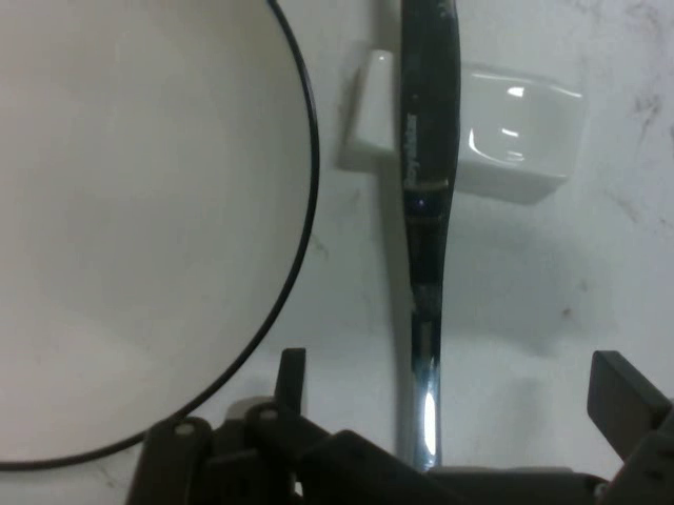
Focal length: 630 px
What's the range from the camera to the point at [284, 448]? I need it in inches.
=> approximately 4.6 in
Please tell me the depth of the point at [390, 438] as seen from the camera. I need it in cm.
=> approximately 21.4 cm
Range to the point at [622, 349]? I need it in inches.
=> approximately 8.4 in
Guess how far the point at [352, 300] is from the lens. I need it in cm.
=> approximately 21.2 cm
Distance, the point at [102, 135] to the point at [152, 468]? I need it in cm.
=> approximately 13.3 cm
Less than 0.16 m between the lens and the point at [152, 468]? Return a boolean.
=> true
